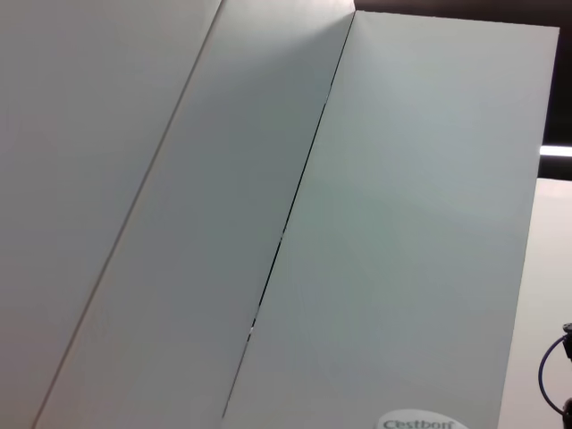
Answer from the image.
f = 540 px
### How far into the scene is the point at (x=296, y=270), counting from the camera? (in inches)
Approximately 37.4 in

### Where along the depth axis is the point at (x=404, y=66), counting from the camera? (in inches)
Approximately 42.1 in

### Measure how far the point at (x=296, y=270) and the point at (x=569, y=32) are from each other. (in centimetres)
Approximately 258.0 cm

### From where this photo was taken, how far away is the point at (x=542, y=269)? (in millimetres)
Approximately 2671 mm

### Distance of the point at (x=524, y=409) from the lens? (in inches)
Approximately 93.4 in

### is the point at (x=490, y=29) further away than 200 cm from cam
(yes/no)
No

